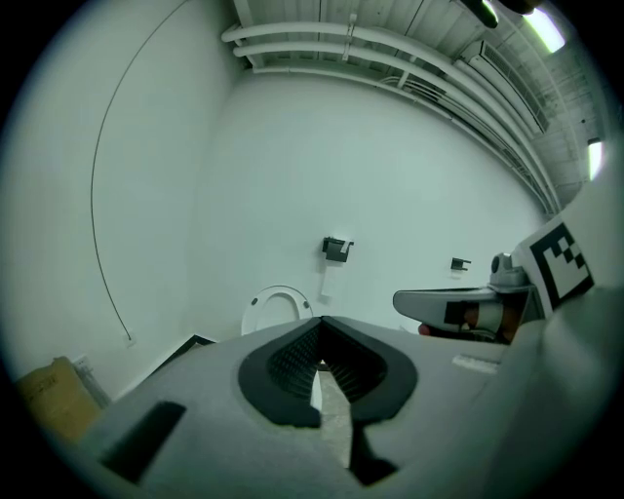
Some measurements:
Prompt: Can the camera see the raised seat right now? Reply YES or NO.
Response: YES

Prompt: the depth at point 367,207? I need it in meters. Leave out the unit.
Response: 0.947

